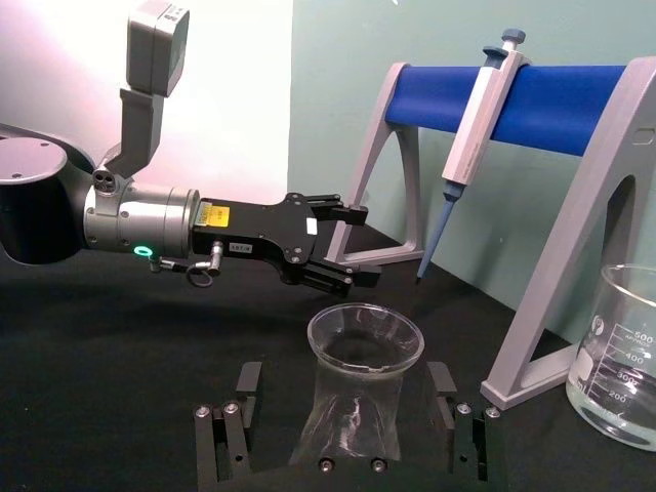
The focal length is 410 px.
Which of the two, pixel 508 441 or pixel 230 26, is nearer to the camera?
pixel 508 441

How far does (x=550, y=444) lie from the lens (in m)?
0.300

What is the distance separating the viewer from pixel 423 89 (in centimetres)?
45.1

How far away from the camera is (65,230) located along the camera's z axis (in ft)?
0.965

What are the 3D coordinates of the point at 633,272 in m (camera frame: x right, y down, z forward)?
(0.261, 0.022, 0.338)

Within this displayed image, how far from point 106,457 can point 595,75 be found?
43.9 cm

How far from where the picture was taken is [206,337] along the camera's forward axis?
38.8cm

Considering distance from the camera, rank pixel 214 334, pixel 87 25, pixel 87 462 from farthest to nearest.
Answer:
pixel 87 25
pixel 214 334
pixel 87 462

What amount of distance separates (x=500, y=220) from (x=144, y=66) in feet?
1.412

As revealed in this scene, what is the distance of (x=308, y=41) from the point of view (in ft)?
2.889

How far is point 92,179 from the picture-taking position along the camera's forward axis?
0.984ft

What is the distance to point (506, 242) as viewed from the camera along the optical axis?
0.497 metres

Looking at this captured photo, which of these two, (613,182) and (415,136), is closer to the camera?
(613,182)

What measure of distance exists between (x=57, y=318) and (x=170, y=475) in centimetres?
23.7

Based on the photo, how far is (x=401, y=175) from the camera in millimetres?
662

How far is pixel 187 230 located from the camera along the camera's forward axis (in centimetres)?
29.9

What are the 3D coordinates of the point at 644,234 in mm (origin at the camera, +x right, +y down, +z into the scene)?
(291, -11, 365)

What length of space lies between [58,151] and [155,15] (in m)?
0.143

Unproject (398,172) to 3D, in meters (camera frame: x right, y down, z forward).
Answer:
(0.120, -0.121, 0.667)

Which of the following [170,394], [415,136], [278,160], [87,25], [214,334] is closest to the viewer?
[170,394]

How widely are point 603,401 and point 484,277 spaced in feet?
0.775

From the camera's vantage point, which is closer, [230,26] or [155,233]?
[155,233]

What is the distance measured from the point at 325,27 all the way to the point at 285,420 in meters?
0.768
